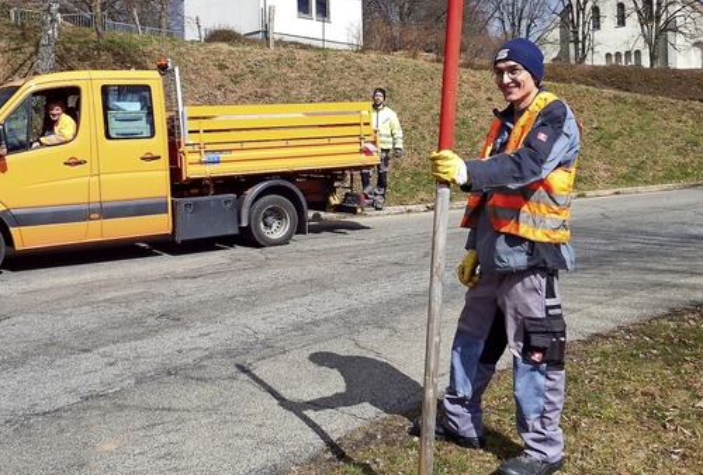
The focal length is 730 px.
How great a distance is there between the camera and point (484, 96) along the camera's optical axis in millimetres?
23752

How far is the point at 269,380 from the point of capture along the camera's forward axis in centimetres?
491

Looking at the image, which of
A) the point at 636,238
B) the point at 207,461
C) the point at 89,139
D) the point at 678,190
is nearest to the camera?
the point at 207,461

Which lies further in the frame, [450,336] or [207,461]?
[450,336]

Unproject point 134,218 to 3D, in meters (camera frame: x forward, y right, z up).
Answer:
(8.92, -2.69, 0.23)

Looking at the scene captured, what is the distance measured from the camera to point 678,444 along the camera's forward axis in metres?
3.87

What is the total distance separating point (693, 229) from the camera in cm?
1138

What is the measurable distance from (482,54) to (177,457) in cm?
4321

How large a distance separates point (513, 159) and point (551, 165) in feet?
0.69

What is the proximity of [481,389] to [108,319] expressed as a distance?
380 cm

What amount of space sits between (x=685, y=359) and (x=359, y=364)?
7.29ft

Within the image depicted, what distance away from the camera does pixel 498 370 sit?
5.03m

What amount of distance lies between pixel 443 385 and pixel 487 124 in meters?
17.3

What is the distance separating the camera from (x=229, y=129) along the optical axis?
957 cm

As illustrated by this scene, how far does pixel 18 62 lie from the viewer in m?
17.1

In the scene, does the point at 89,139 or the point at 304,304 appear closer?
the point at 304,304

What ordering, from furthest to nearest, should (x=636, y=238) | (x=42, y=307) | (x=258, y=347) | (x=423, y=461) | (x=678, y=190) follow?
(x=678, y=190) → (x=636, y=238) → (x=42, y=307) → (x=258, y=347) → (x=423, y=461)

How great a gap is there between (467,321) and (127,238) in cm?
624

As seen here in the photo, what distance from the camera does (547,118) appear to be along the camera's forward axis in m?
3.28

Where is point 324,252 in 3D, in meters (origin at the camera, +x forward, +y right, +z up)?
(9.70, -0.37, -0.19)

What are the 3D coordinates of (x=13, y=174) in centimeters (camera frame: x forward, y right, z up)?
(820, -388, 72)

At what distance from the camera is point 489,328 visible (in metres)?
3.71

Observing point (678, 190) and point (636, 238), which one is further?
point (678, 190)
